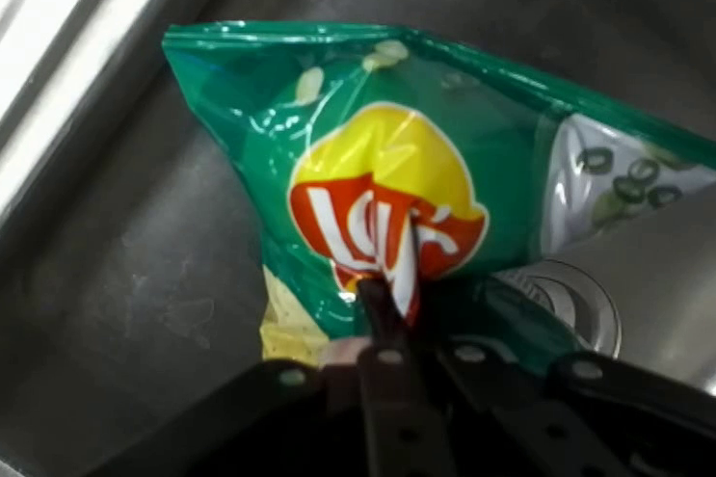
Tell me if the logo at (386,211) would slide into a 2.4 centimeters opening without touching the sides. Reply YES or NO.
NO.
